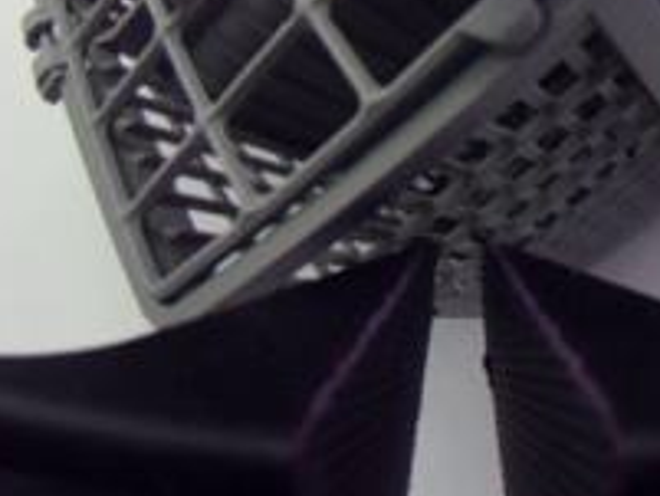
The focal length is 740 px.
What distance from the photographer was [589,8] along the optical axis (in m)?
0.076

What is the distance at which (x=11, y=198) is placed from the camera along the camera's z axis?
1.124ft

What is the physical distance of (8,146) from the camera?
35.1 cm

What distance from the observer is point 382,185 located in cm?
8.8

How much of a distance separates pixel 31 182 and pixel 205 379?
1.013 feet

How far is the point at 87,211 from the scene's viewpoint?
0.989ft

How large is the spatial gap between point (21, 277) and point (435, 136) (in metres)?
0.292

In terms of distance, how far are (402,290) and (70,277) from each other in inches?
9.71

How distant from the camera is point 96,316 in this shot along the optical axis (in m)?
0.291

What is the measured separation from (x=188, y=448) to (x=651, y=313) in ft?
0.157

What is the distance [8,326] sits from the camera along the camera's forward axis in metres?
0.332

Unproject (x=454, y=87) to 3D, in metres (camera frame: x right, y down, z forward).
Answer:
(0.014, -0.018, 0.082)

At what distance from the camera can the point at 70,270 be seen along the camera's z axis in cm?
30.5

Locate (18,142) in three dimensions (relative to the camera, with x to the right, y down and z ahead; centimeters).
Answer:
(-15.6, -4.4, 34.5)

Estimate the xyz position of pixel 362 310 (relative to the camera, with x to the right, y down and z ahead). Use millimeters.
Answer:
(3, 7, 78)

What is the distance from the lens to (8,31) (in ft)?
1.217

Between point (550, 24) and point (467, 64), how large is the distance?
0.034 feet
